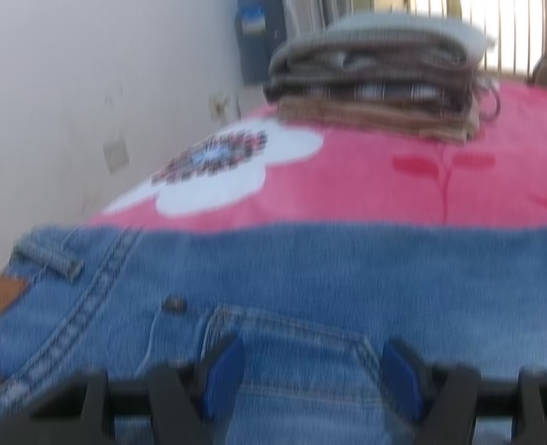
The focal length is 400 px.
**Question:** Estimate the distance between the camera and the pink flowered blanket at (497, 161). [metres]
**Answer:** 0.324 meters

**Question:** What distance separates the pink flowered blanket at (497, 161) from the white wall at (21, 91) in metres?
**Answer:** 1.031 meters

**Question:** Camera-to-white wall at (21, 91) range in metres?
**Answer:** 0.825 meters

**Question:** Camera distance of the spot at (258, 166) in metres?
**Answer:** 0.354 meters

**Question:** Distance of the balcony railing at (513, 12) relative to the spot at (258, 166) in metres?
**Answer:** 3.233 meters

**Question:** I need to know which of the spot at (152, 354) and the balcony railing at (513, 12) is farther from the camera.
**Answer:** the balcony railing at (513, 12)

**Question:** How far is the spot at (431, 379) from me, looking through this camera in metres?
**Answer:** 0.092 meters

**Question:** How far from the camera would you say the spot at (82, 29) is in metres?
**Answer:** 0.938 meters

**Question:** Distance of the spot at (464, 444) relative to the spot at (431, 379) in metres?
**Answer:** 0.033 meters

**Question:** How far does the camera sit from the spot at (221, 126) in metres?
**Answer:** 1.530 meters

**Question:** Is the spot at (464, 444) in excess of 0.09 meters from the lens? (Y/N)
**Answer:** N

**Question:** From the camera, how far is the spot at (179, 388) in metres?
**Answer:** 0.087 meters

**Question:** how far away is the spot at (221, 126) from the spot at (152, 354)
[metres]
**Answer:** 1.461 meters

